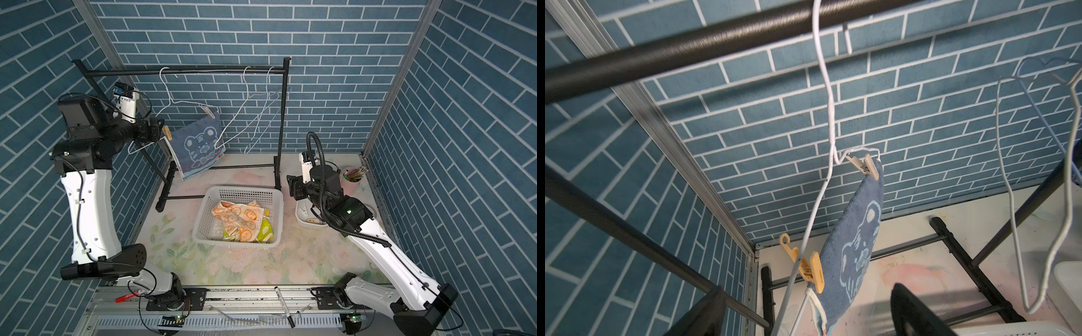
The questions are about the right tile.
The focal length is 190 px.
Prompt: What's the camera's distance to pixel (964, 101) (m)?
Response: 0.46 m

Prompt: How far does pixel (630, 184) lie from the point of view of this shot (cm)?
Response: 33 cm

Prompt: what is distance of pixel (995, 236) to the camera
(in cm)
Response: 42 cm

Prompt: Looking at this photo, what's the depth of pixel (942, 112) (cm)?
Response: 46 cm

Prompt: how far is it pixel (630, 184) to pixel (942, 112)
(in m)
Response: 0.67 m

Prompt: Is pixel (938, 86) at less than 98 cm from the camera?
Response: yes

